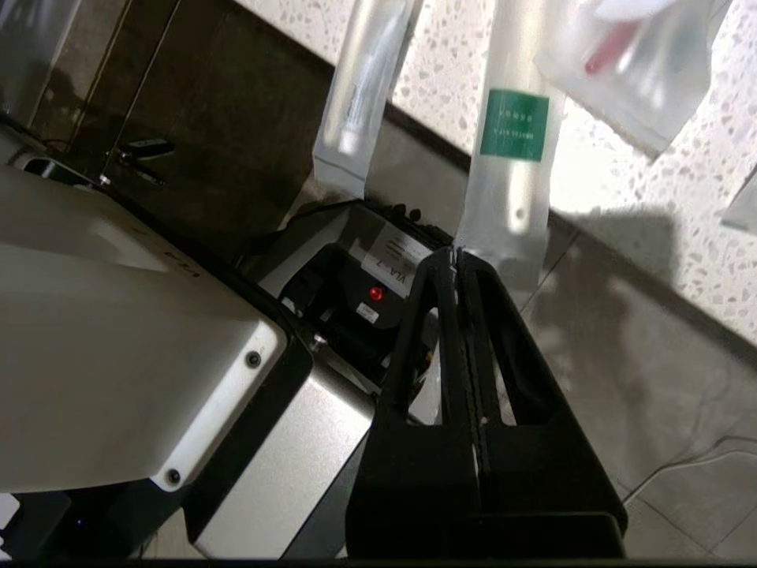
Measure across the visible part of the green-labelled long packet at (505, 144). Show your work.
Actual size ≈ 3.6 cm
Opposite edges: (476, 139), (554, 153)
Size in the image = √((554 − 476)² + (153 − 139)²) = 79 px
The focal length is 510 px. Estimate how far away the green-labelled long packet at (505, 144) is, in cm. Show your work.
Distance = focal length × actual size / size in the image = 510 × 3.6 / 79 = 23.2 cm
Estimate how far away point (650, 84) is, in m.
0.206
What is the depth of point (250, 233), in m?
1.149
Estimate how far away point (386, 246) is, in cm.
90.7
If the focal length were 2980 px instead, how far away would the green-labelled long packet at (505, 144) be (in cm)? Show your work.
Distance = focal length × actual size / size in the image = 2980 × 3.6 / 79 = 135.8 cm
